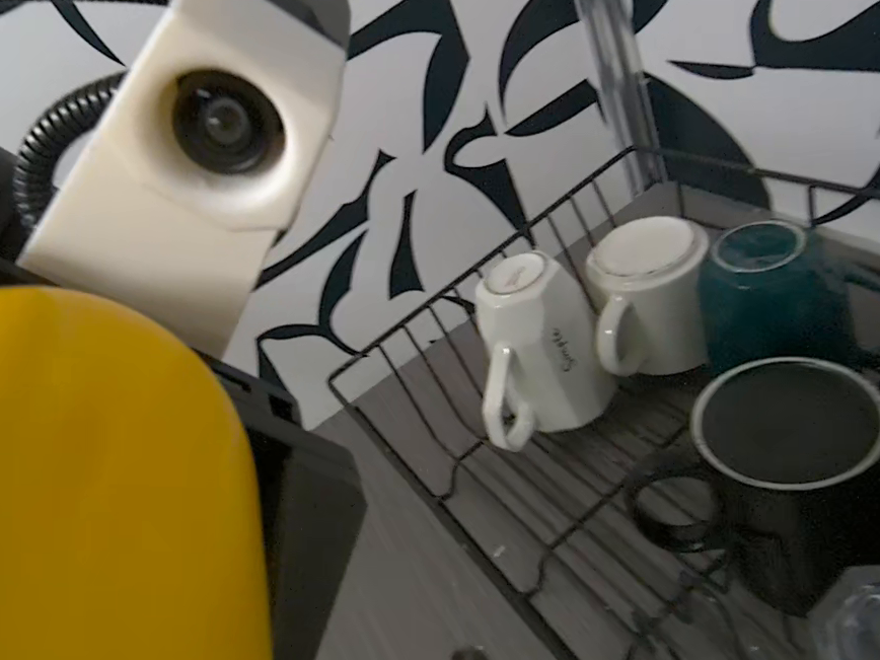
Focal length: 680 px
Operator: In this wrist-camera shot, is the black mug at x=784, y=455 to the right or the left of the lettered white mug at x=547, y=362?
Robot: right
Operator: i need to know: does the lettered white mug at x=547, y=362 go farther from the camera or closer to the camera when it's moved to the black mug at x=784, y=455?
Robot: closer
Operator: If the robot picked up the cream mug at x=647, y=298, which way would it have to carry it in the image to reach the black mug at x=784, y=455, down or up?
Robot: down
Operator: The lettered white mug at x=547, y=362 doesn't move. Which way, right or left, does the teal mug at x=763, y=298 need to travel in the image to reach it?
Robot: left
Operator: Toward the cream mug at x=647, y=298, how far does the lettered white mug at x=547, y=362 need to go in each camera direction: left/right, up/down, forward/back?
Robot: right: 66mm / up: 41mm / back: 7mm
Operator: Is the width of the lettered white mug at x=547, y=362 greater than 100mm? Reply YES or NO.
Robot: NO
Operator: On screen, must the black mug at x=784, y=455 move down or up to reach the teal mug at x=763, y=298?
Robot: up
